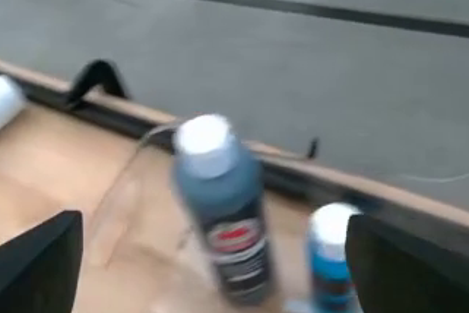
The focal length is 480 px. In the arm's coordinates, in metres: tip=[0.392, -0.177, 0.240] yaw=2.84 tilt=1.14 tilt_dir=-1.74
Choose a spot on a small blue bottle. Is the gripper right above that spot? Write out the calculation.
Small blue bottle: at (332, 262)
Where the gripper would land: below the picture
Offset right in the picture ≈ 0.039 m
Offset up in the picture ≈ 0.081 m
Picture right, in the arm's axes = (cos(yaw), sin(yaw)) = (cos(2.84), sin(2.84)) = (-0.955, 0.297)
Picture up, in the arm's axes = (-sin(yaw), cos(yaw)) = (-0.297, -0.955)
Move = offset right × picture right + offset up × picture up = 0.039 × (-0.955, 0.297) + 0.081 × (-0.297, -0.955) = (-0.061, -0.066) m
Target = tip + move = (0.392, -0.177) + (-0.061, -0.066) = (0.331, -0.243) m
Length of the move = √((-0.061)² + (-0.066)²) = 0.090 m
Lined up (within 0.02 m)? 0.090 ≥ 0.02, so no
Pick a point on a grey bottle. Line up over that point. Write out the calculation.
Grey bottle: at (225, 215)
Where the gripper would land: below the picture
Offset right in the picture ≈ -0.016 m
Offset up in the picture ≈ 0.098 m
Picture right, in the arm's axes = (cos(yaw), sin(yaw)) = (cos(2.84), sin(2.84)) = (-0.955, 0.297)
Picture up, in the arm's axes = (-sin(yaw), cos(yaw)) = (-0.297, -0.955)
Move = offset right × picture right + offset up × picture up = -0.016 × (-0.955, 0.297) + 0.098 × (-0.297, -0.955) = (-0.014, -0.098) m
Target = tip + move = (0.392, -0.177) + (-0.014, -0.098) = (0.378, -0.275) m
Length of the move = √((-0.014)² + (-0.098)²) = 0.099 m
Lined up already (within 0.02 m)? 0.099 ≥ 0.02, so no
